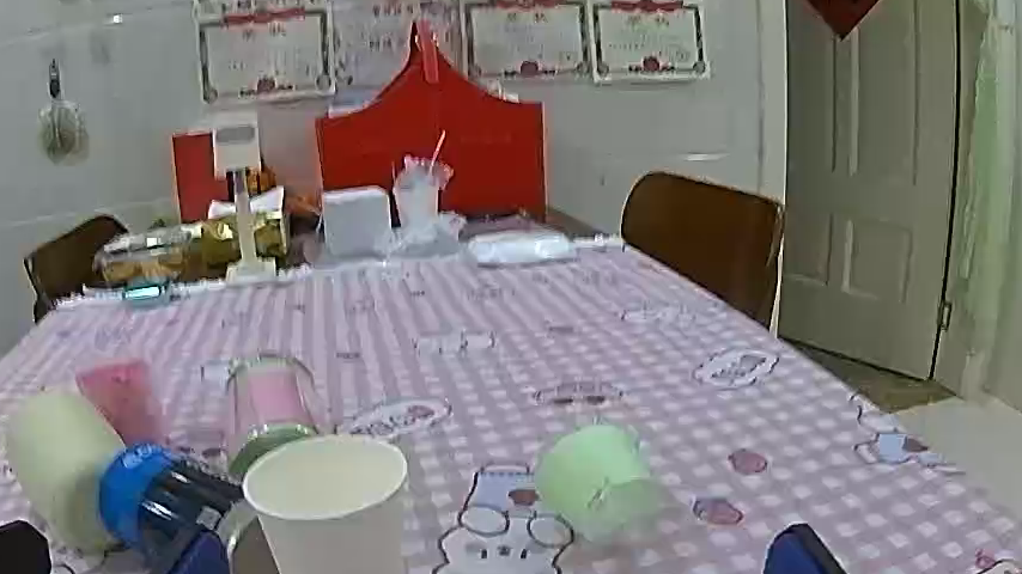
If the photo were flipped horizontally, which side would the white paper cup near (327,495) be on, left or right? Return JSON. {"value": "right"}
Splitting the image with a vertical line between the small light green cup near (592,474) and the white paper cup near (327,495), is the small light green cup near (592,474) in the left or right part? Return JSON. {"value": "right"}
